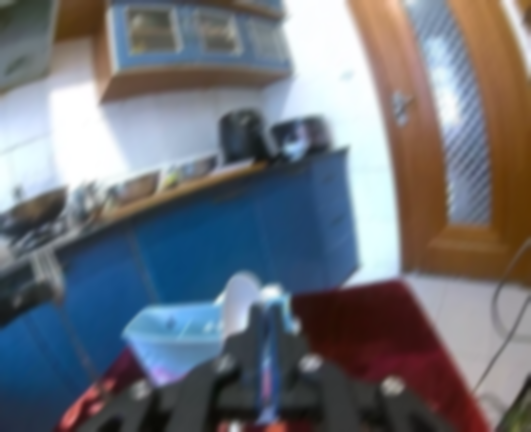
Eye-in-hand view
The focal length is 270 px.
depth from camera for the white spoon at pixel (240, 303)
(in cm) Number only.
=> 13.0
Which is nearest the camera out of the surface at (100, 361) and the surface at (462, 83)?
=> surface at (100, 361)
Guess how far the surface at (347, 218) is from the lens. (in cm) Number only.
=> 156.1
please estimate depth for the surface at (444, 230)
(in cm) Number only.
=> 122.8
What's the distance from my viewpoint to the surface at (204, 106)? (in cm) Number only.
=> 144.3
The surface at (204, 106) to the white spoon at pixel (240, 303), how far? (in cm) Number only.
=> 152.2
